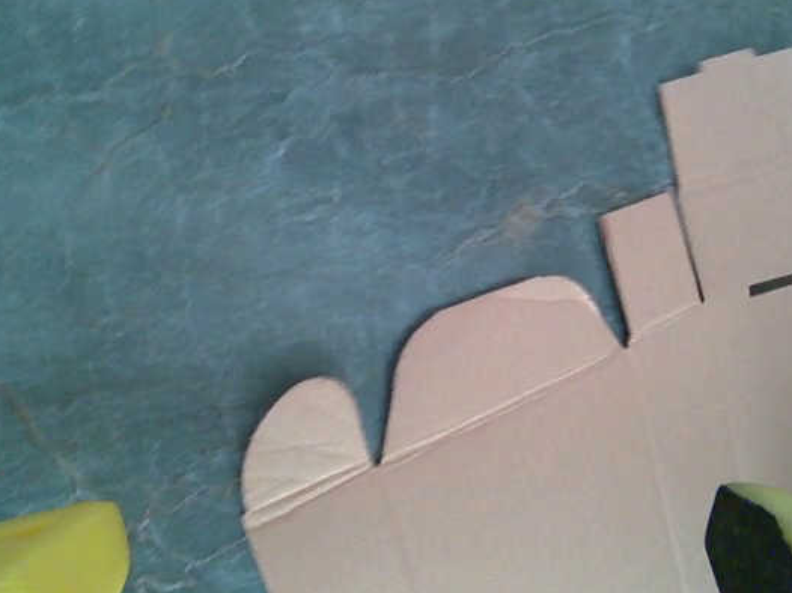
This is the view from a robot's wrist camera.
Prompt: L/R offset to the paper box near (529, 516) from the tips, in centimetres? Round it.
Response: Right 4cm

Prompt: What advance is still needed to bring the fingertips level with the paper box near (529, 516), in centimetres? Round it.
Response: 8cm

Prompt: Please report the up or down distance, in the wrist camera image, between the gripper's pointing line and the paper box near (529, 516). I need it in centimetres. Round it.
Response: Down 8cm

